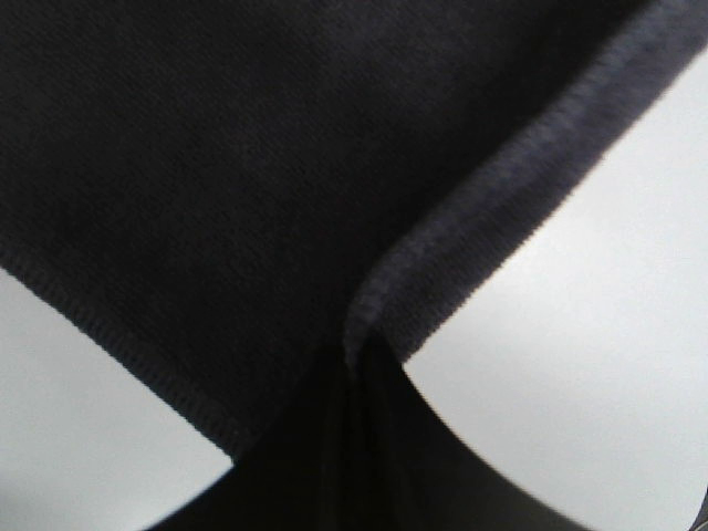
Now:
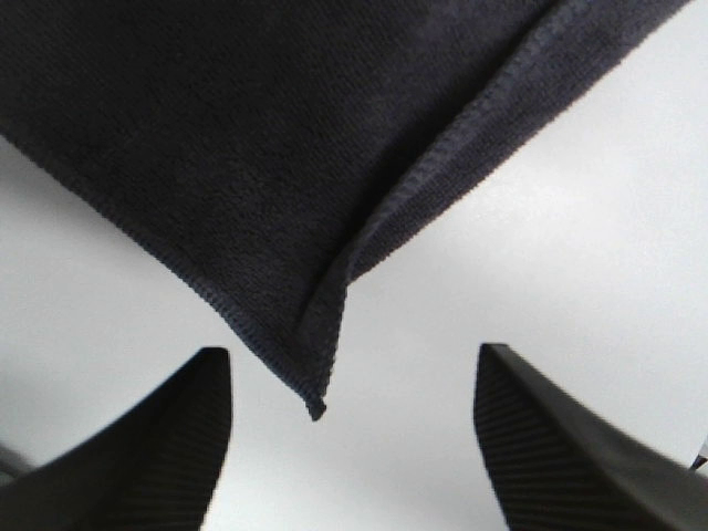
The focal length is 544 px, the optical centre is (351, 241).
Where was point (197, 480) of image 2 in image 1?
on the gripper
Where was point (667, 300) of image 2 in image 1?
[644, 377]
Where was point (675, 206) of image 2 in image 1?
[639, 296]
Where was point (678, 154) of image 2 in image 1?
[635, 253]
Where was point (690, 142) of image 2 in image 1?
[644, 242]
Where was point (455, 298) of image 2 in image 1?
[448, 395]
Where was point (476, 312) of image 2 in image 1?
[469, 406]
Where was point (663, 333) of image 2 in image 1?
[644, 407]
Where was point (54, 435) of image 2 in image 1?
out of view
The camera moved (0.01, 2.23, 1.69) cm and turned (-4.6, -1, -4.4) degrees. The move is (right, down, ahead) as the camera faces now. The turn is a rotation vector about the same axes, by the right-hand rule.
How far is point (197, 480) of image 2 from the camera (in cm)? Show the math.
In image 1: it moves with the camera, so can't triangulate
Estimated depth: about 9.8 cm
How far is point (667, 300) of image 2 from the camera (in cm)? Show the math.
In image 1: (644, 377)
Lens distortion: small
Without the rotation = (644, 377) rotated by (4.6, 1, 4.4) degrees = (641, 355)
Disparity in y = 355 - 300 = 55 px
Pixels from centre = 355 - 241 = 114 px
Depth = (focal length * move down - pixels from centre * move ahead) / disparity = (544 * 2.23 - 114 * 1.69) / 55 = (1213.12 - 192.66) / 55 = 1020.46 / 55 = 18.6 cm
